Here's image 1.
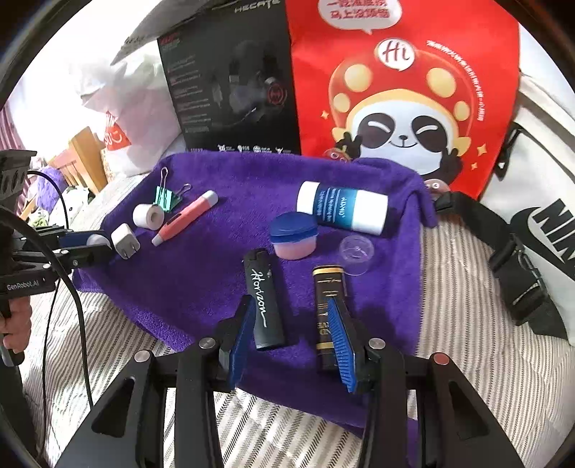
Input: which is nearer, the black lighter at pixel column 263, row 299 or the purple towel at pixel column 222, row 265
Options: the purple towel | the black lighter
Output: the black lighter
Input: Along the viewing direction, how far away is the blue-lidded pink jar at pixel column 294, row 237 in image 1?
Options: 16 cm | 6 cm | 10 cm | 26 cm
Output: 16 cm
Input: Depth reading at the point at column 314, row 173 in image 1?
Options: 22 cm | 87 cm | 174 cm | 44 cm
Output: 22 cm
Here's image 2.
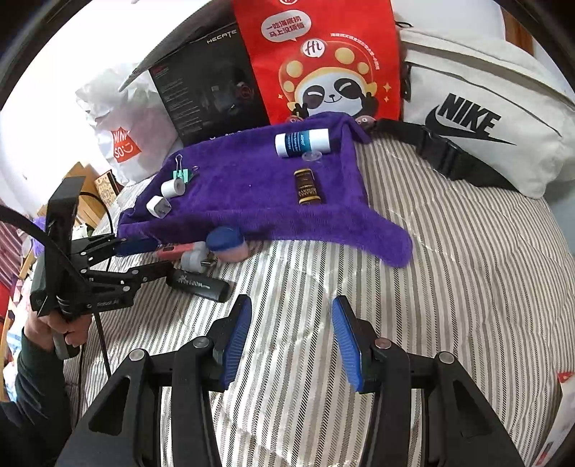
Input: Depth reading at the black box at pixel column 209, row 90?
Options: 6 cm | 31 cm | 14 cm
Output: 31 cm
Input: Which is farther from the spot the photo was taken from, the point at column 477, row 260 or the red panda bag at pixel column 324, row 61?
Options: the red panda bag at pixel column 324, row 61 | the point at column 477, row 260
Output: the red panda bag at pixel column 324, row 61
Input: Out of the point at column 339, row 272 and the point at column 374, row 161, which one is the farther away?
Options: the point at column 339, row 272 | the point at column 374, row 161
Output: the point at column 374, row 161
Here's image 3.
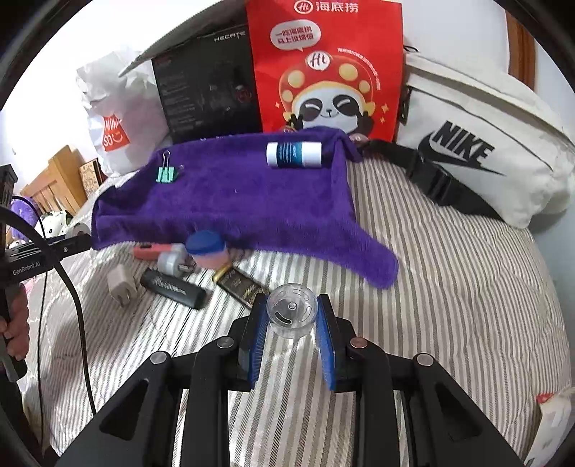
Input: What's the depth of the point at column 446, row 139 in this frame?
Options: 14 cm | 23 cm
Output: 23 cm
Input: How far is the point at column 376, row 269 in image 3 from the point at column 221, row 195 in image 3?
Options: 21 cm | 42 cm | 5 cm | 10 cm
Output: 21 cm
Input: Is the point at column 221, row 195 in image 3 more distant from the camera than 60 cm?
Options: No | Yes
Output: No
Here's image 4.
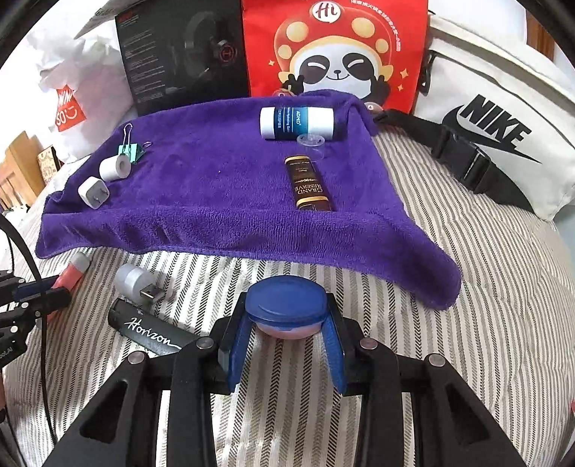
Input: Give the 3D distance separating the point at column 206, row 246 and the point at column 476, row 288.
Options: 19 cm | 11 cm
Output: 19 cm
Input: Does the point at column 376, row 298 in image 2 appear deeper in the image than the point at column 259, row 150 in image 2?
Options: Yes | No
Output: No
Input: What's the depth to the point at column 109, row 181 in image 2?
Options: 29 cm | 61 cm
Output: 61 cm
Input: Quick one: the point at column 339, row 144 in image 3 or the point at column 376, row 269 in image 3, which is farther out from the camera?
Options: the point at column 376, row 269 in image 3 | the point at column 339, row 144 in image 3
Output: the point at column 339, row 144 in image 3
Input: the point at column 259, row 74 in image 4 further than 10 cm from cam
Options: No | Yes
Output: Yes
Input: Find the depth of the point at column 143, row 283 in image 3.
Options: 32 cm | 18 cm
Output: 18 cm
